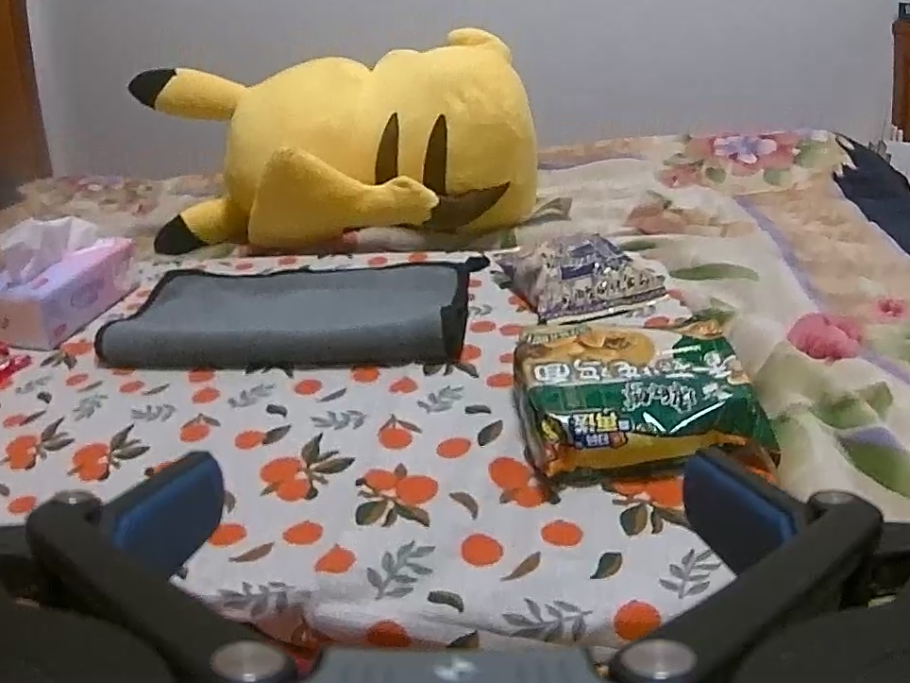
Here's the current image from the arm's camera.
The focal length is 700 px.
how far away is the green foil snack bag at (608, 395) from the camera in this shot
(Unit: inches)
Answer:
About 15.1 in.
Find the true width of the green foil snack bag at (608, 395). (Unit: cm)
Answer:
About 13.7 cm.
